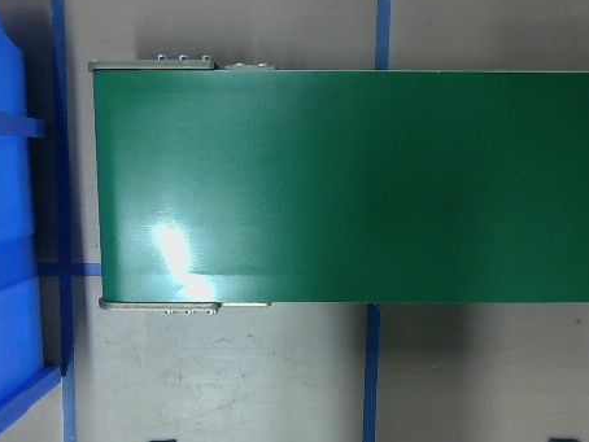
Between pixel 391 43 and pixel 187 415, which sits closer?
pixel 391 43

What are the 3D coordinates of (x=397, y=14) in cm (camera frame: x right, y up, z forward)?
(7.6, 15.2, 44.5)

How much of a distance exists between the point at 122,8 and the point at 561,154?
0.327 meters

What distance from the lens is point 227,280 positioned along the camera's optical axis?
397mm

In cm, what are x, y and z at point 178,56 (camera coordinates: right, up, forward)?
(-8.6, 12.2, 45.5)

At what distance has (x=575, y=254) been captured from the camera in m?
0.387

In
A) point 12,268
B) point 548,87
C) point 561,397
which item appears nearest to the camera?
point 548,87

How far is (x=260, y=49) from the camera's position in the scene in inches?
17.79

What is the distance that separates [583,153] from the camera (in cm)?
38.2

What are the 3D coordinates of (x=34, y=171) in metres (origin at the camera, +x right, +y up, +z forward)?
(-0.198, 0.037, 0.468)

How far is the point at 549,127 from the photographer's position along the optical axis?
381 millimetres

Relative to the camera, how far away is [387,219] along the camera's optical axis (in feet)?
1.282

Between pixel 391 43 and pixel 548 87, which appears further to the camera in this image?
pixel 391 43

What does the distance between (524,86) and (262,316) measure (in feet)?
0.828

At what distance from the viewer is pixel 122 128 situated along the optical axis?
0.393 m

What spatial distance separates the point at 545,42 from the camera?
0.441 meters

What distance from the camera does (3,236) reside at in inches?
16.55

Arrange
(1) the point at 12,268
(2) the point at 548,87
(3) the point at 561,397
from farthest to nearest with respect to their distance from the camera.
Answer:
(3) the point at 561,397, (1) the point at 12,268, (2) the point at 548,87

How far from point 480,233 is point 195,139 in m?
0.195

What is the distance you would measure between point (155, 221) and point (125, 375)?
154 mm

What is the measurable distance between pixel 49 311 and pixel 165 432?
0.132 m

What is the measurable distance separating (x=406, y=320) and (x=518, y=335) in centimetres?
8.9

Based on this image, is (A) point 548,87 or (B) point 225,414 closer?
(A) point 548,87
